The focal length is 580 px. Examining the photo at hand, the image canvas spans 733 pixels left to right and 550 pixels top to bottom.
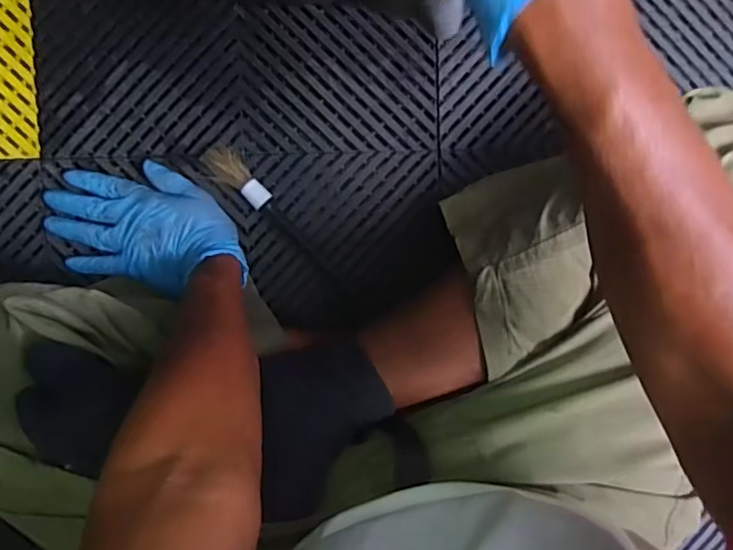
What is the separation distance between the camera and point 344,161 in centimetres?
59.4

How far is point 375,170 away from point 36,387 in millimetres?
358

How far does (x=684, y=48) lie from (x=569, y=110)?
0.460m

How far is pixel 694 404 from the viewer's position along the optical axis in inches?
12.31

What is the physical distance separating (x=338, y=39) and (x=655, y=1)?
0.332 m

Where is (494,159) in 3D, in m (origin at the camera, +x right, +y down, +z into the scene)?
(0.131, -0.118, 0.599)

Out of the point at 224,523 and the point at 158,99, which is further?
the point at 158,99

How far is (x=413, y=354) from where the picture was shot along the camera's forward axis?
0.487m

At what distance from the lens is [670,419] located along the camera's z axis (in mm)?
337

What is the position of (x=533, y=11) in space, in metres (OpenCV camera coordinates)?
(0.070, -0.111, 0.246)

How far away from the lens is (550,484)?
1.541 feet

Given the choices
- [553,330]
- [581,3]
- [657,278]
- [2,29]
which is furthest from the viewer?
[2,29]

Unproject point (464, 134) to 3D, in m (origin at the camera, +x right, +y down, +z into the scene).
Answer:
(0.101, -0.145, 0.598)

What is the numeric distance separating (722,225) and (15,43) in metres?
0.616

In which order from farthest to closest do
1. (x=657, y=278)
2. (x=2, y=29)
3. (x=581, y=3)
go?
(x=2, y=29), (x=657, y=278), (x=581, y=3)

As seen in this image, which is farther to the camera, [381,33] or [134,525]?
[381,33]

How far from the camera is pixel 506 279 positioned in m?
0.477

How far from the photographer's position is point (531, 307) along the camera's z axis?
0.471 metres

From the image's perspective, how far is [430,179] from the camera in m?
0.599

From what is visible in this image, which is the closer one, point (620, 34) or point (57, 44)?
point (620, 34)

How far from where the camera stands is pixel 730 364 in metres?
0.285

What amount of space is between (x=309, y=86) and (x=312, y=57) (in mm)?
29

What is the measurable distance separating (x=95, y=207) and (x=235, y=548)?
1.258ft
